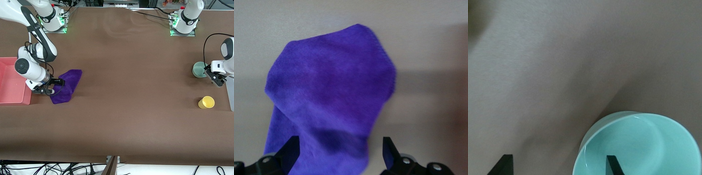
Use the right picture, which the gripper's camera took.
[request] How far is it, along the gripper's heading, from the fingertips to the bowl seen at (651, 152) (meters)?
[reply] roughly 0.042 m
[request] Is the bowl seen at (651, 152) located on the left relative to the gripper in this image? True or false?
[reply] false
